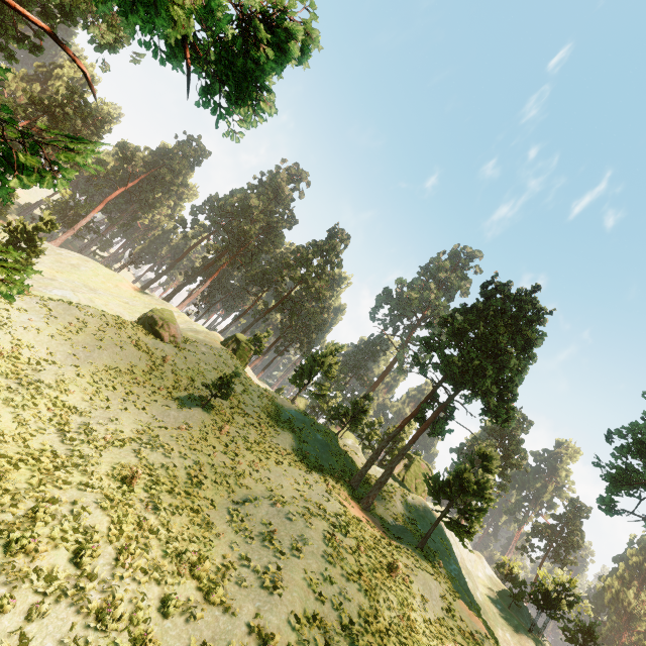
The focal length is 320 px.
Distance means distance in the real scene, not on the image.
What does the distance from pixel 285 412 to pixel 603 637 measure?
3375 inches

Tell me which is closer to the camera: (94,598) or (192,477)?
(94,598)

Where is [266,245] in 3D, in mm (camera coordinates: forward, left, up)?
(63844, 11073, 15263)

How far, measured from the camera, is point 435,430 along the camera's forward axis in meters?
29.3

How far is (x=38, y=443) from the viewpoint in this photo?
1455cm

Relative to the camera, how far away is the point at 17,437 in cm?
1412

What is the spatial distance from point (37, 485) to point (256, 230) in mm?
56485

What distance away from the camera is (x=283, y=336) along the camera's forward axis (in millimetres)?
65375

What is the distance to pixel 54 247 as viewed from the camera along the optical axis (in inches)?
2111

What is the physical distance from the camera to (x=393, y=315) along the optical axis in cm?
7681

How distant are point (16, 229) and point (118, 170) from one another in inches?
1907

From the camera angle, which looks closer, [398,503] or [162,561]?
[162,561]

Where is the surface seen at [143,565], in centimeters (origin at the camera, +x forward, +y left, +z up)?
(1042, 578, -783)

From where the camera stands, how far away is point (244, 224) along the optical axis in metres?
59.2

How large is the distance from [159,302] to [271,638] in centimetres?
5512

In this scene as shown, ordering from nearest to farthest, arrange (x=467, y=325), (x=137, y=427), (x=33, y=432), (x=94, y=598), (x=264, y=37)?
(x=264, y=37) < (x=94, y=598) < (x=33, y=432) < (x=137, y=427) < (x=467, y=325)

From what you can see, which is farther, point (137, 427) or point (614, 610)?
point (614, 610)

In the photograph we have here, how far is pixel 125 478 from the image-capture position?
1424 centimetres

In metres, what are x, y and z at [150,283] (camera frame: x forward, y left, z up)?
(70.50, 37.56, 8.70)

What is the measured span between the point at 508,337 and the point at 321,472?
19.5 metres

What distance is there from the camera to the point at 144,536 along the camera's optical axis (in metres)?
11.6

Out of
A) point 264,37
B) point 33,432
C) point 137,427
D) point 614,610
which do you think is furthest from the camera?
point 614,610

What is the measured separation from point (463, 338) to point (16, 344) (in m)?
31.8
